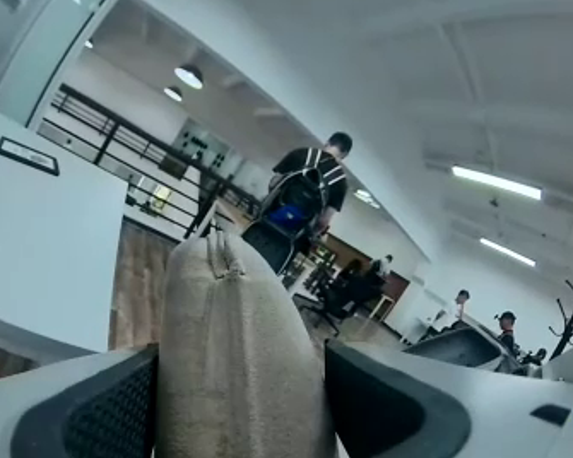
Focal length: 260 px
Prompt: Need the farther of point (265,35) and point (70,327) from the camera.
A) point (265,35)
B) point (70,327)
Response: A) point (265,35)

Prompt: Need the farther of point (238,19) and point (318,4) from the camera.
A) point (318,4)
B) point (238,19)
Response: A) point (318,4)

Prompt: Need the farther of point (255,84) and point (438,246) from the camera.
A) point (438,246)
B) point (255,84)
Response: A) point (438,246)

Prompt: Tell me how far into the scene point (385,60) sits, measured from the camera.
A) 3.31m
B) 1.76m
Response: A) 3.31m

